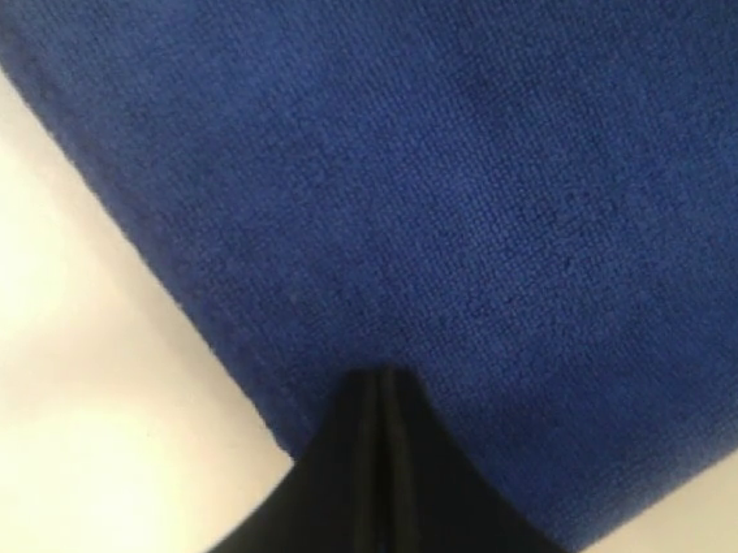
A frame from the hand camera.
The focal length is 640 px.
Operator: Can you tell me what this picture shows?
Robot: A close view of a blue, towel-like cloth lying on a pale surface, with a dark, blurry gripper tip poking in at the bottom.
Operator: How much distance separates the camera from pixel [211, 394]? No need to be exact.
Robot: Its depth is about 13 centimetres.
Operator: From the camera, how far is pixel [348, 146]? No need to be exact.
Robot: It's 11 centimetres away.
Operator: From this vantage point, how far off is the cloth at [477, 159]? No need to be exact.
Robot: 11 centimetres or so.
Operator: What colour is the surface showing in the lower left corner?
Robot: Pale cream or off-white
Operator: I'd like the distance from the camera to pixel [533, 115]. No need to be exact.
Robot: I'd estimate 11 centimetres.
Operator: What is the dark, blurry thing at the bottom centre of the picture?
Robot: Probably the camera's own gripper
